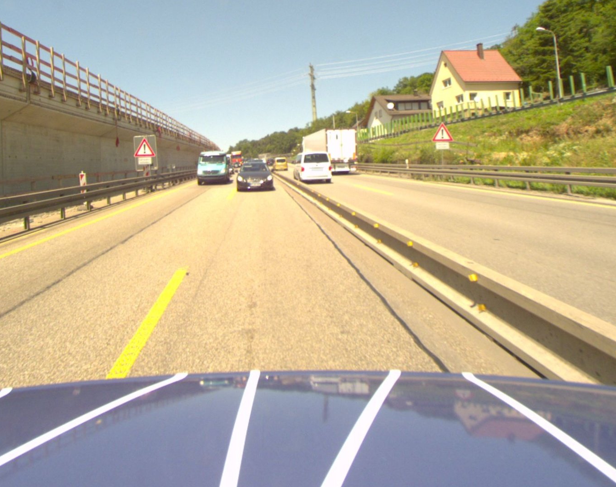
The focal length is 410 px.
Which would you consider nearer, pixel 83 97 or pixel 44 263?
pixel 44 263

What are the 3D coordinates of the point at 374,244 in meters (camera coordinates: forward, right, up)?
(7.13, 1.04, 0.02)

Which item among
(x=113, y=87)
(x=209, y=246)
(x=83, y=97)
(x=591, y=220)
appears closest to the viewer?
(x=209, y=246)

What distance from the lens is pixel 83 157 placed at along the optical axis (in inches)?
815

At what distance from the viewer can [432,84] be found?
191ft

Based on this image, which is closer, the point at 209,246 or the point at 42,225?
the point at 209,246

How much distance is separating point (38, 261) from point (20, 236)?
3.37 metres

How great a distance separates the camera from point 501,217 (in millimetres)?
11075

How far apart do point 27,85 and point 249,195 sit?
9.94 m

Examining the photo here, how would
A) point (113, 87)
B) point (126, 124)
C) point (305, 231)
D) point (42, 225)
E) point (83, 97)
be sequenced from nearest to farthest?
1. point (305, 231)
2. point (42, 225)
3. point (83, 97)
4. point (113, 87)
5. point (126, 124)

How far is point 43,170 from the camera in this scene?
656 inches

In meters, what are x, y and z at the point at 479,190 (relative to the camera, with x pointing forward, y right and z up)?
(18.09, 6.95, 2.29)

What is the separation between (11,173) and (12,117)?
2142mm

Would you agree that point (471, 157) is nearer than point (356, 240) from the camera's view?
No

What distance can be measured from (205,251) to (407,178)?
76.5ft

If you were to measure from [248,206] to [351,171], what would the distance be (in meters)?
20.5

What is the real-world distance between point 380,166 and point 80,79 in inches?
1071

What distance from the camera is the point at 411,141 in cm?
3822

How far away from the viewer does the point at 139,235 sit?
9320mm

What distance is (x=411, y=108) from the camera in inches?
2758

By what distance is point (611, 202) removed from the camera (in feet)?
43.0

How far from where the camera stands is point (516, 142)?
82.3 feet

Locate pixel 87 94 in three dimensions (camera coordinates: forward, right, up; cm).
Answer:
(1840, -1098, 722)
